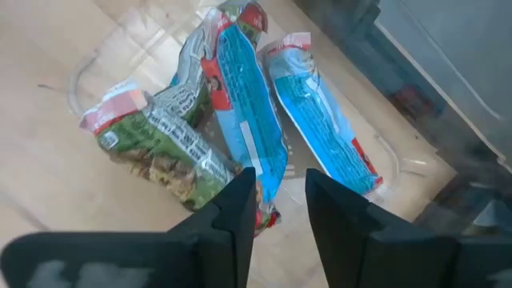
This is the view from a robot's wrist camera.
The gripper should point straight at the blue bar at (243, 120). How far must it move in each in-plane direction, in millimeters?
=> left 18 mm and up 15 mm
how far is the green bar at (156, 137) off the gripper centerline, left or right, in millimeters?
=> left 64 mm
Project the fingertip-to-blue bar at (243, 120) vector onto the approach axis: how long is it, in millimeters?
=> ~49 mm
